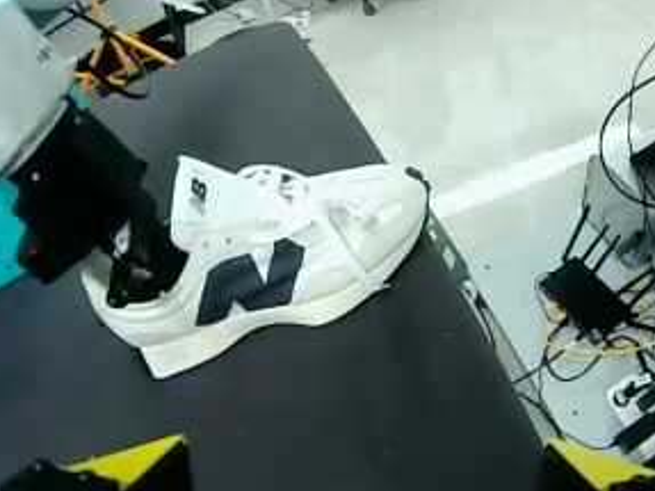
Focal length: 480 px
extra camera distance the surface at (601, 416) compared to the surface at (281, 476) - 494 millimetres.
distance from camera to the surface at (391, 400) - 331 millimetres.
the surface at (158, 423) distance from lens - 369 millimetres.
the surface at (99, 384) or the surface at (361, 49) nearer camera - The surface at (99, 384).
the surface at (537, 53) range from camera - 1869 millimetres.
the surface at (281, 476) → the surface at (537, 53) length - 2089 millimetres.
